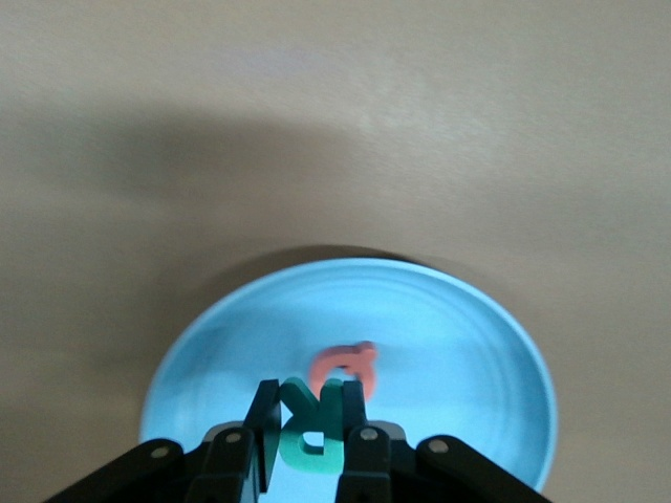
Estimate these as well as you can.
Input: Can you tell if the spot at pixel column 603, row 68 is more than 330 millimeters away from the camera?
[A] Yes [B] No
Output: B
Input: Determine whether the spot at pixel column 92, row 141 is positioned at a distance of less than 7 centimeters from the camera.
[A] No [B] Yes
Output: A
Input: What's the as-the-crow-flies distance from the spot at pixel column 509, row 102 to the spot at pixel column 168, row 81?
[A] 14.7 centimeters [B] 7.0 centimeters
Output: A
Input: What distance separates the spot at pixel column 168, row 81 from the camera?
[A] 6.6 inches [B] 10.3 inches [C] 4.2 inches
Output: A
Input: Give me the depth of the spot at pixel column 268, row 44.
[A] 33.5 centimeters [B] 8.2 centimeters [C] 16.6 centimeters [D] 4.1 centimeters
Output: C
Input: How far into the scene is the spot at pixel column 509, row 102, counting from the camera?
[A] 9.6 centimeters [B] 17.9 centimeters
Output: B
